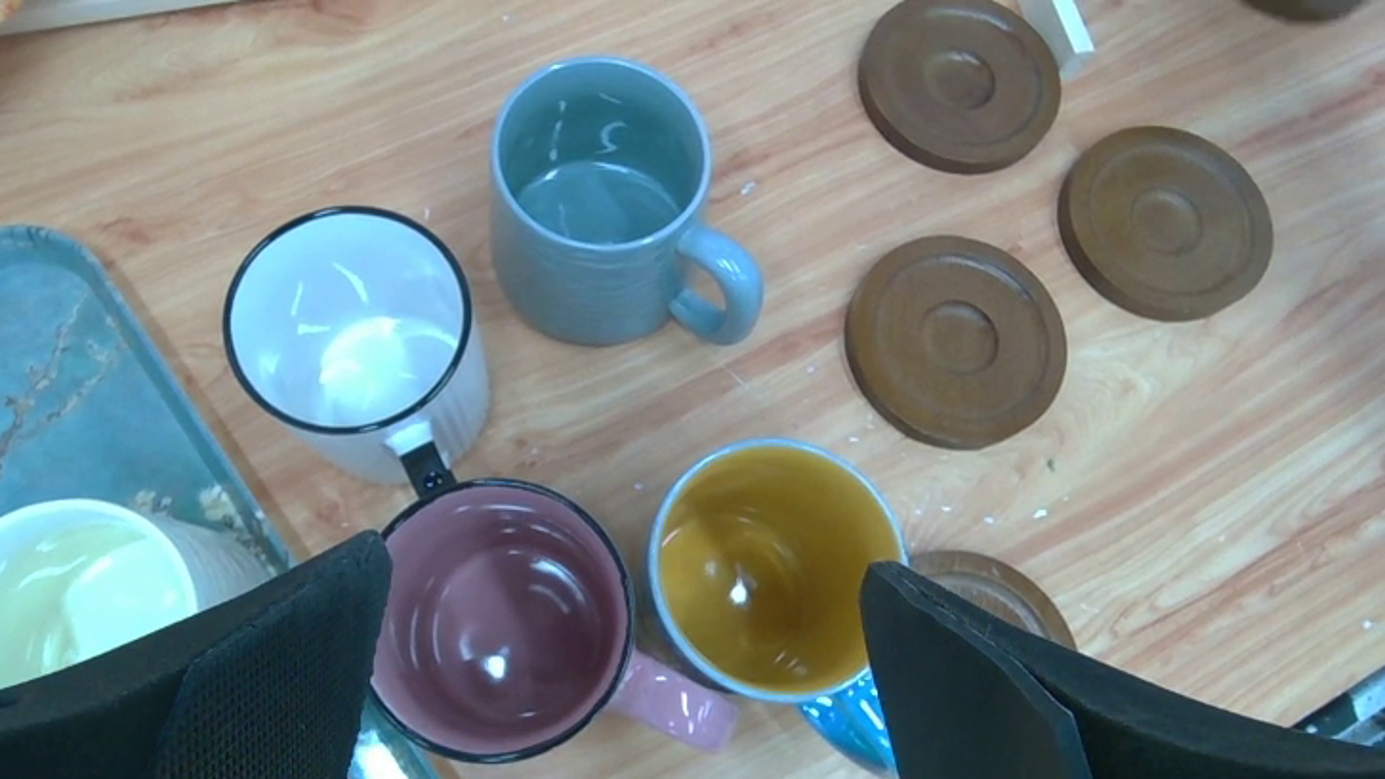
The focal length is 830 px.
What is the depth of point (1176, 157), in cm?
43.8
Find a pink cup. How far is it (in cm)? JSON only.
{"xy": [506, 655], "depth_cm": 35.8}
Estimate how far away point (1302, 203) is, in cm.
44.8
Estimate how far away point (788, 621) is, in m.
0.356
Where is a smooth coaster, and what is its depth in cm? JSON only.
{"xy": [1164, 207], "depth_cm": 43.2}
